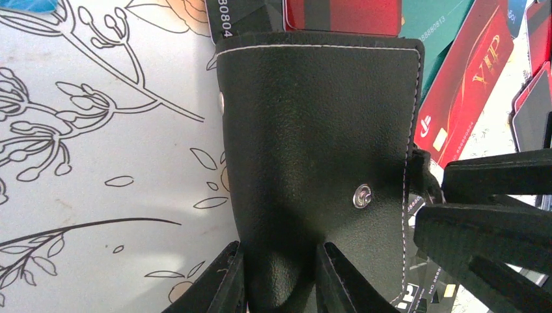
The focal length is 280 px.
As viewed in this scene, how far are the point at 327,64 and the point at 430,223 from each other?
5.3cm

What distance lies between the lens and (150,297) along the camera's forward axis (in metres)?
0.086

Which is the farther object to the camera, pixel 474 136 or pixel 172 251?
pixel 474 136

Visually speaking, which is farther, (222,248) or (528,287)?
(222,248)

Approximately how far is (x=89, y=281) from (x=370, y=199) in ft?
0.296

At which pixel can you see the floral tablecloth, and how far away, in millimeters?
[98,130], 73 millimeters

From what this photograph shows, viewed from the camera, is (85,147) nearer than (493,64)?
Yes

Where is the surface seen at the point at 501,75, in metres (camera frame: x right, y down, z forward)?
(0.140, -0.050, 0.174)

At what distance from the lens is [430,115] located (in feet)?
0.452

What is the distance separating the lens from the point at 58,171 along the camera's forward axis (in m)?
0.070

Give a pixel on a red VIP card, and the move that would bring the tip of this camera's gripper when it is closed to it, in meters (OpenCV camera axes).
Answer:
[465, 85], offset (0.098, -0.071, 0.053)

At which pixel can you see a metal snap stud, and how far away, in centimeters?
(362, 196), 9.8 centimeters

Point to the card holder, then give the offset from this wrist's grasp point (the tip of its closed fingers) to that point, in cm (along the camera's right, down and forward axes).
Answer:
(313, 130), offset (0.8, -4.1, -1.5)

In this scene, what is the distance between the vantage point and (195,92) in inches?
3.29

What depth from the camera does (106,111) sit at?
0.073m

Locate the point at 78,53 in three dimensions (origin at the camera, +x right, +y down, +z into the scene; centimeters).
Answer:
(-4.9, -2.5, 6.8)

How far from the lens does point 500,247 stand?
0.211 ft

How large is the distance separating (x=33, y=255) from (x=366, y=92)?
0.101m

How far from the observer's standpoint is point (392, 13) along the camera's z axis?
110mm

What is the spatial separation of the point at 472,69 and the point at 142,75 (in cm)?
15.9

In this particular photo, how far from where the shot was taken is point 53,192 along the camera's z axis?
0.230 feet
